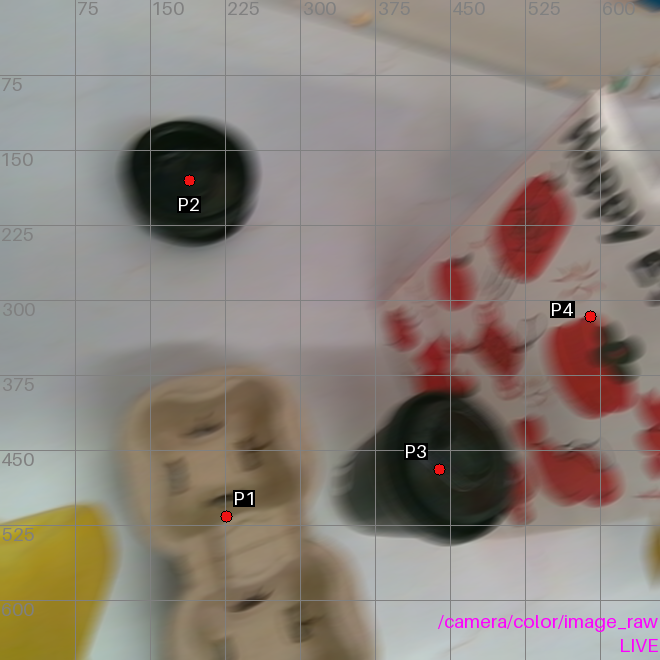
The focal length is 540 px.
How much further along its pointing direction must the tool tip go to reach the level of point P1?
Point P1 is 163 mm ahead.

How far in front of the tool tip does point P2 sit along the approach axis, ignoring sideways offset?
Looks like 344 mm.

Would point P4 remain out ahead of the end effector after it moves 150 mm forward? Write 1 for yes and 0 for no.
1

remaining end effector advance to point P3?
Point P3: 166 mm.

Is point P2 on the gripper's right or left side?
Looks like left.

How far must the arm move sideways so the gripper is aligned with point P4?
From here, 114 mm right.

